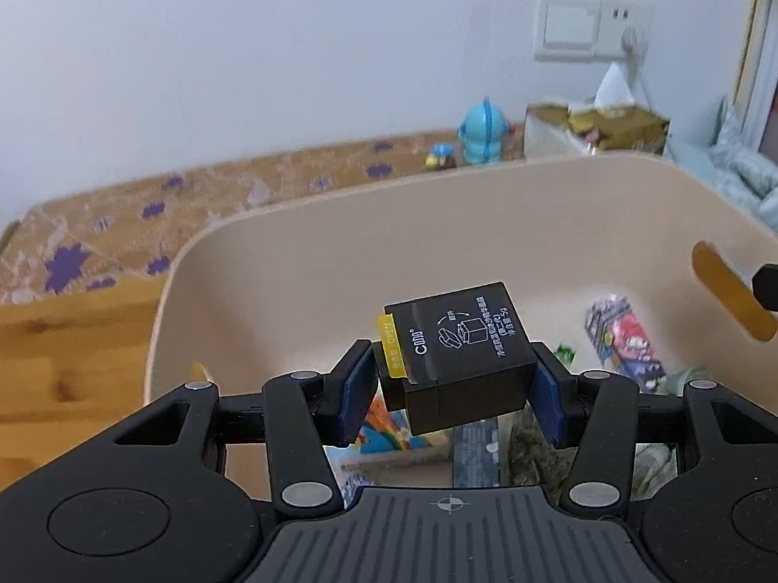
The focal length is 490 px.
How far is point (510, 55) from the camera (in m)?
0.567
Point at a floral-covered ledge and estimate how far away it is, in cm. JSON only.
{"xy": [224, 194], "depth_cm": 47.4}
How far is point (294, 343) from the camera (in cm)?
28.7
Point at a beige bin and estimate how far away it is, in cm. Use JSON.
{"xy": [387, 226], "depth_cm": 26.7}
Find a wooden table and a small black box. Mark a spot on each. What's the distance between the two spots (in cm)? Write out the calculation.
Wooden table: at (41, 350), depth ≈ 28.8 cm
Small black box: at (462, 354), depth ≈ 13.1 cm
Gap in the image plane ≈ 34.7 cm
Depth gap = 28.8 − 13.1 = 15.7 cm
Distance = √(gap in the image plane² + depth gap²) = √(34.7² + 15.7²) = 38.1 cm
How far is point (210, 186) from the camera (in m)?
0.486
